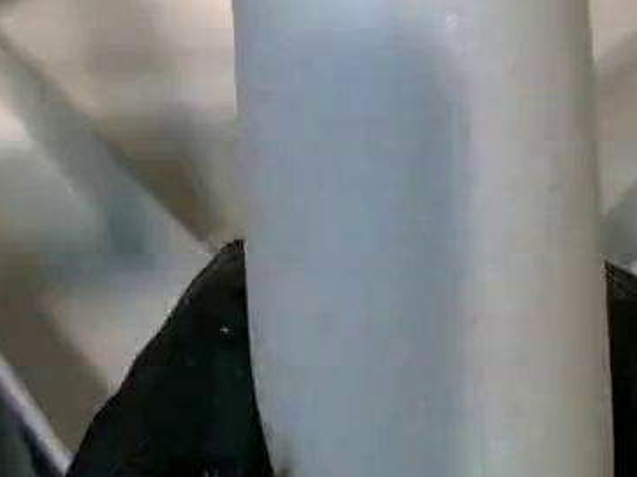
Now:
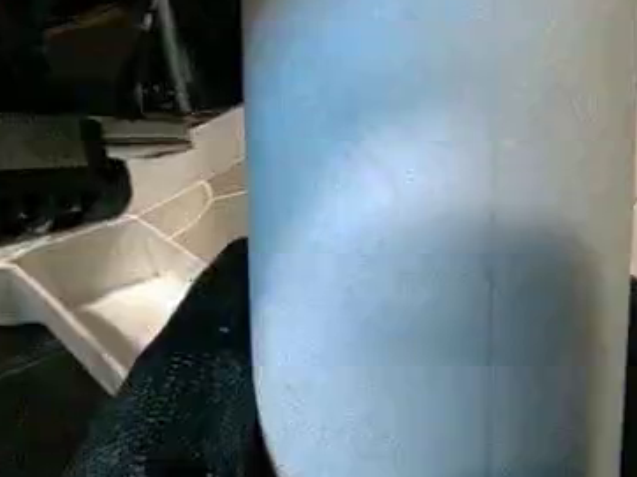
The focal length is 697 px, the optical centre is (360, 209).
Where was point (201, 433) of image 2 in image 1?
on the gripper
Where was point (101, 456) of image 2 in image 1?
on the gripper
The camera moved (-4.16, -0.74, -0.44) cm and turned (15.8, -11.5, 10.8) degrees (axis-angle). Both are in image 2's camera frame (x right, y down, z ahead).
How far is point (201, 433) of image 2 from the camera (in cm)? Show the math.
Match in image 1: it moves with the camera, so can't triangulate
Depth ≈ 6.9 cm
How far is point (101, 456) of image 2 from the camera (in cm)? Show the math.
Match in image 1: it moves with the camera, so can't triangulate
Depth ≈ 6.6 cm
